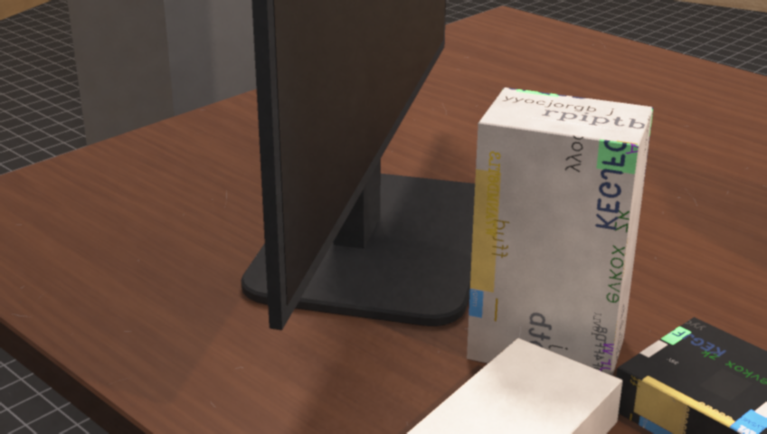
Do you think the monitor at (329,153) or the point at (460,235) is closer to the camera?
monitor at (329,153)

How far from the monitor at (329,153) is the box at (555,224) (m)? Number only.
0.147

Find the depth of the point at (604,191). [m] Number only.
0.654

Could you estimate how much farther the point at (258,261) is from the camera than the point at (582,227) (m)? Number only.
0.170

